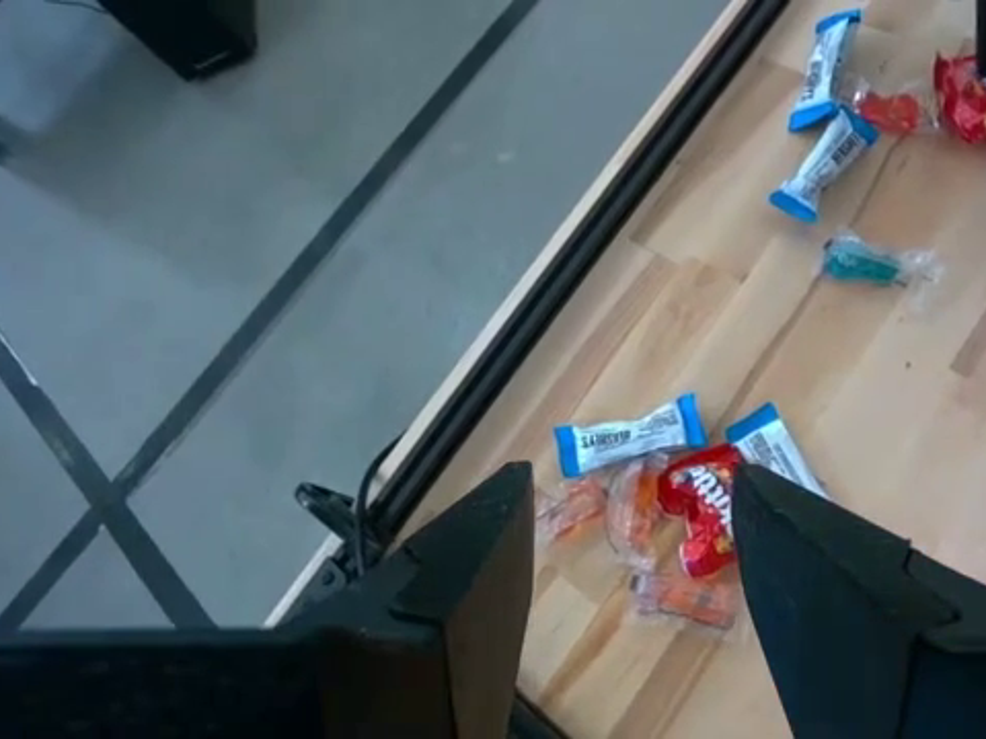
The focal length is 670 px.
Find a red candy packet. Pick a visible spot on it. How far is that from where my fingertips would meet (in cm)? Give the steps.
Where the fingertips would meet: at (636, 492), depth ~ 11.0 cm
Red candy packet: at (695, 493), depth ~ 37.6 cm
Ahead = object depth - fingertip depth = 37.6 - 11.0 = 26.6 cm
Right of the fingertips ~ 5.8 cm
Down from the fingertips ~ 4.7 cm
Total distance = sqrt(ahead**2 + right**2 + down**2) = sqrt(26.6**2 + 5.8**2 + 4.7**2) = 27.6 cm
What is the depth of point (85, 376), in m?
1.788
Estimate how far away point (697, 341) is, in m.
0.433
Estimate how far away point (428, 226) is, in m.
1.609
